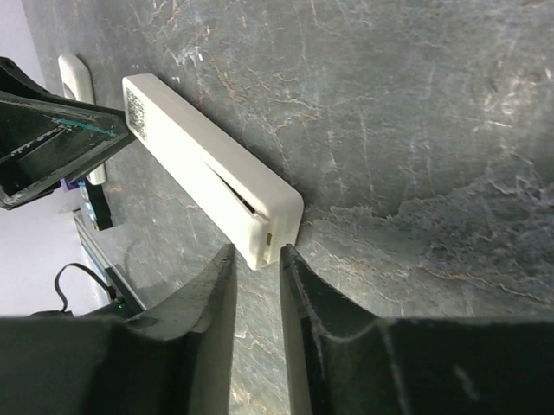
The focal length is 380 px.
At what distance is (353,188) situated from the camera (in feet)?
0.45

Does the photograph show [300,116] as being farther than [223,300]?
Yes

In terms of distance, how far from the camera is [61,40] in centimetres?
39.1

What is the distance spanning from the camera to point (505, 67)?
0.09 m

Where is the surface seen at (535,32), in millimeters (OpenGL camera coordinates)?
(55, 38, -82)

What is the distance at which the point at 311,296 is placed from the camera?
0.300 feet

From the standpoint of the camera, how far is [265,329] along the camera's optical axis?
0.732ft

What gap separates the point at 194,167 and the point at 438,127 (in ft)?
0.38

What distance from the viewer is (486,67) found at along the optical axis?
0.298ft

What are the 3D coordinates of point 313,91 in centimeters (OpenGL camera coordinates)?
(1.3, 4.2, -13.6)

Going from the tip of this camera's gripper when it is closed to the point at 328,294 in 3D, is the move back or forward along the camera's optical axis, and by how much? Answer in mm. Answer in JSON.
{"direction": "back", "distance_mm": 55}

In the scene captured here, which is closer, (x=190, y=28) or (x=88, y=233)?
(x=190, y=28)

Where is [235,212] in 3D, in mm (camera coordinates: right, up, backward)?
(-19, -2, -165)

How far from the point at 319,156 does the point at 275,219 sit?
1.20 inches

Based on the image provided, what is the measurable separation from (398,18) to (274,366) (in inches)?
7.78

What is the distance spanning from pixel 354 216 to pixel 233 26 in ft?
0.32

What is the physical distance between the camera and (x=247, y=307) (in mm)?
234

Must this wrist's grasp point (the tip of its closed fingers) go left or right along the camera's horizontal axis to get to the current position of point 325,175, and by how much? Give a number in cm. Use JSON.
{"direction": "right", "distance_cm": 2.6}

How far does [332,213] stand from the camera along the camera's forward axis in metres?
0.15

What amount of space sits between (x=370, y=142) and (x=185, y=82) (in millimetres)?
126

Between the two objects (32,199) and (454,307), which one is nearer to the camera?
(454,307)

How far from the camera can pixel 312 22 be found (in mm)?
127

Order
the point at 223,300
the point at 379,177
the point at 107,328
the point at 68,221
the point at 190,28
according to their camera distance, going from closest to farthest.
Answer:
the point at 107,328 → the point at 223,300 → the point at 379,177 → the point at 190,28 → the point at 68,221

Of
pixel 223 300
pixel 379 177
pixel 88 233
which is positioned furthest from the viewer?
pixel 88 233

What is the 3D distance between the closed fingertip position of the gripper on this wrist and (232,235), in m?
0.03

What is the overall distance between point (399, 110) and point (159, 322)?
88mm

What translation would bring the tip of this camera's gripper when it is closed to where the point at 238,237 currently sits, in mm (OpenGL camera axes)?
(-10, 4, -19)
